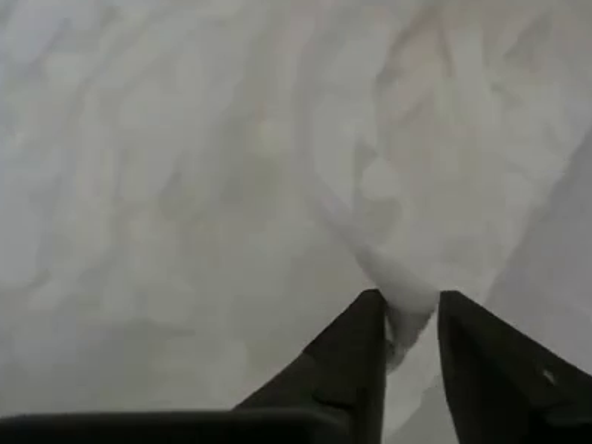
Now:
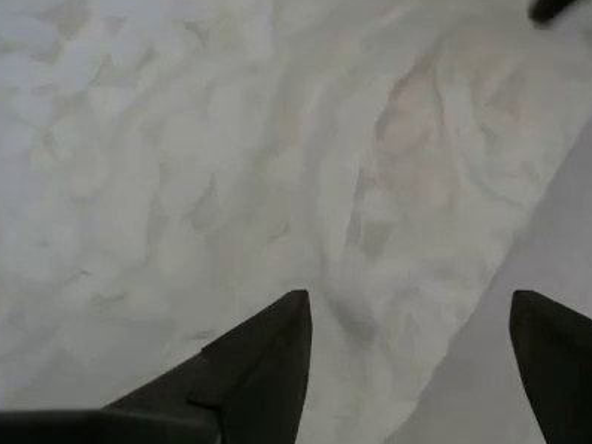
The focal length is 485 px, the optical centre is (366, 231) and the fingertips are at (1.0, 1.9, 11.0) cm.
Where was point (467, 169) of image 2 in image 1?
[481, 135]
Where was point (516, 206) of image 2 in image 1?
[536, 178]
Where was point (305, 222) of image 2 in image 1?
[301, 201]
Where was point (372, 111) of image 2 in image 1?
[369, 68]
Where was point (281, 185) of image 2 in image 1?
[268, 155]
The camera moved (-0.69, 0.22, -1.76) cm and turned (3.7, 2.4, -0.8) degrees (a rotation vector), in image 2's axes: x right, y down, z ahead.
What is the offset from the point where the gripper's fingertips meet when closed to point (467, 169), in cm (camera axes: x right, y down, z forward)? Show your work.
In image 1: (481, 135)
Lens distortion: small
Corrected for the turn = (481, 135) rotated by (-3.7, -2.4, 0.8) degrees = (460, 169)
Shift in x = 460 - 467 = -7 px, too small to triangulate
Depth by eye ≈ 18.1 cm
Right of the camera = (x - centre x) · depth / focal length = (467 - 366) · 18.1 / 485 = 3.8 cm
Down from the camera = (y - centre y) · depth / focal length = (169 - 231) · 18.1 / 485 = -2.3 cm
Offset = (right, down, depth) - fingertips = (3.8, -2.3, 18.1) - (1.0, 1.9, 11.0) = (2.8, -4.2, 7.1) cm
Between the fingers? no
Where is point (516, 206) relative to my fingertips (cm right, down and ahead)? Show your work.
In image 1: (536, 178)
Lens distortion: small
Corrected for the turn = (536, 178) rotated by (-3.7, -2.4, 0.8) degrees = (513, 212)
Shift in y = 212 - 206 = 6 px, too small to triangulate
Depth by eye ≈ 18.4 cm
Right of the camera = (x - centre x) · depth / focal length = (516 - 366) · 18.4 / 485 = 5.7 cm
Down from the camera = (y - centre y) · depth / focal length = (206 - 231) · 18.4 / 485 = -0.9 cm
Offset = (right, down, depth) - fingertips = (5.7, -0.9, 18.4) - (1.0, 1.9, 11.0) = (4.7, -2.8, 7.4) cm
Between the fingers? no
